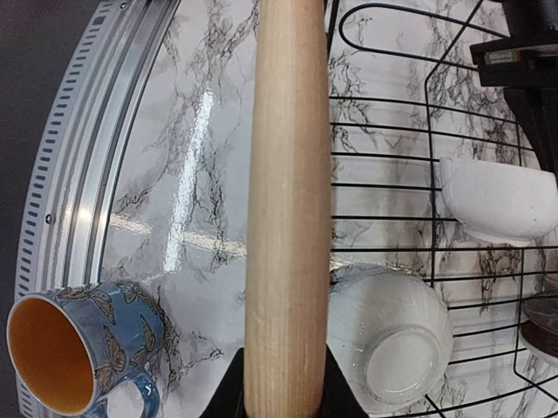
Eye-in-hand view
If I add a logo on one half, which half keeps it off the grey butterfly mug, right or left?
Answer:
Right.
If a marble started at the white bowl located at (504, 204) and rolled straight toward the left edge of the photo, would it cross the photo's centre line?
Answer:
Yes.
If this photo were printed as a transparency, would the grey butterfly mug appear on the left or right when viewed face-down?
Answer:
Right.
